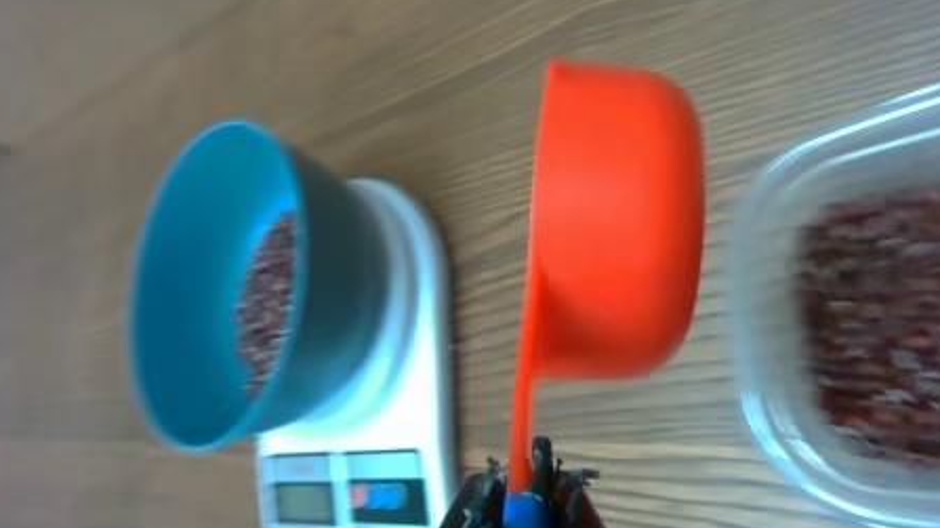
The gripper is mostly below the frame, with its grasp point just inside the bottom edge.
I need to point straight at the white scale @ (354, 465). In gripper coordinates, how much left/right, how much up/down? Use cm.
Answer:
You'd move 10.7 cm to the left and 18.9 cm down.
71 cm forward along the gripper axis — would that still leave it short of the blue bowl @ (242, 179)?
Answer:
Nope.
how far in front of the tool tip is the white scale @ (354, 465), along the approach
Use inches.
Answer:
8.9 in forward.
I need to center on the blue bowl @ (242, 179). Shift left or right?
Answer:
For the blue bowl @ (242, 179), it's left.
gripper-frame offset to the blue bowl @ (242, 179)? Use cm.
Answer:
Measured from the fingertips in the tool frame, the blue bowl @ (242, 179) lies 17.7 cm to the left, 4.9 cm down and 30.7 cm forward.
